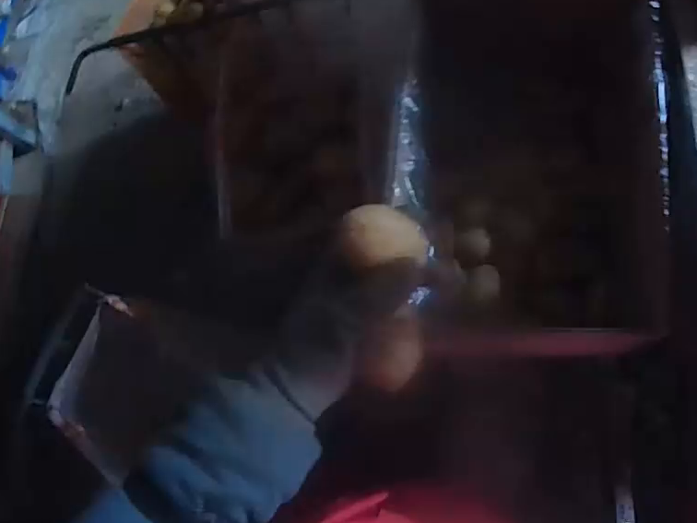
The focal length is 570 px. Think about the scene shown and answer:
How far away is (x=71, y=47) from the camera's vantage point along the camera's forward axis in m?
1.61

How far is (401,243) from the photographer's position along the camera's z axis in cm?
35.9

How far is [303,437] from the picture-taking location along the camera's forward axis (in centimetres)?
36.8

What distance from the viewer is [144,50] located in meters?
0.81

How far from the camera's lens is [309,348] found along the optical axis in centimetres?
36.3

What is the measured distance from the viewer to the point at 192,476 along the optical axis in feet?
1.04

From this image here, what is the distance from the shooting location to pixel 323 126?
30.53 inches

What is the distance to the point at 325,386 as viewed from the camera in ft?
1.21
